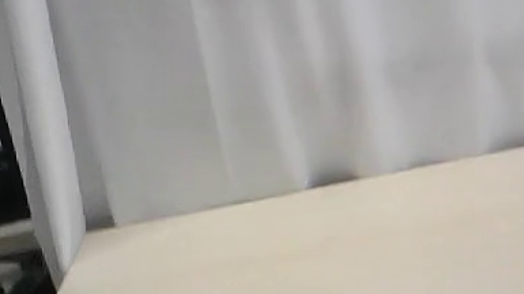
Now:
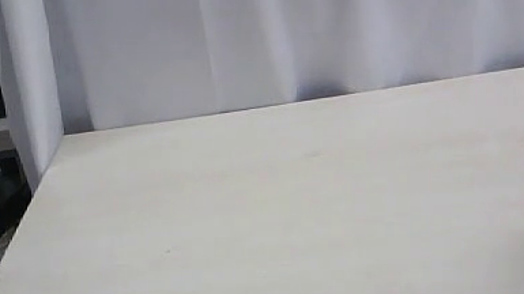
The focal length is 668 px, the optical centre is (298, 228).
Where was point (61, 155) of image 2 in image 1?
[84, 252]
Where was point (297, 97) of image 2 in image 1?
[309, 184]
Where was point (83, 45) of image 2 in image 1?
[104, 147]
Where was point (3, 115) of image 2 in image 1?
[28, 215]
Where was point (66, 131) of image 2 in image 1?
[88, 228]
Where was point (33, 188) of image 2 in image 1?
[57, 285]
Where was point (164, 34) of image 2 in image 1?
[179, 133]
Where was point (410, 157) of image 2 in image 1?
[421, 238]
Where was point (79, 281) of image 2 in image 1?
out of view
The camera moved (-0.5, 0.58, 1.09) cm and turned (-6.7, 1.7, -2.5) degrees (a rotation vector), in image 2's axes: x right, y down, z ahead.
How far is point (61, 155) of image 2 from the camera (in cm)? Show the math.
Same point in image 1: (84, 252)
Lens distortion: small
Without the rotation = (84, 252) rotated by (6.7, -1.7, 2.5) degrees = (62, 164)
Parallax in y = 164 - 155 = 9 px, too small to triangulate
Depth ≈ 64.3 cm
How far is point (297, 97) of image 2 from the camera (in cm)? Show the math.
Same point in image 1: (309, 184)
Lens distortion: small
Without the rotation = (309, 184) rotated by (6.7, -1.7, 2.5) degrees = (293, 105)
Parallax in y = 105 - 97 = 8 px, too small to triangulate
Depth ≈ 67.5 cm
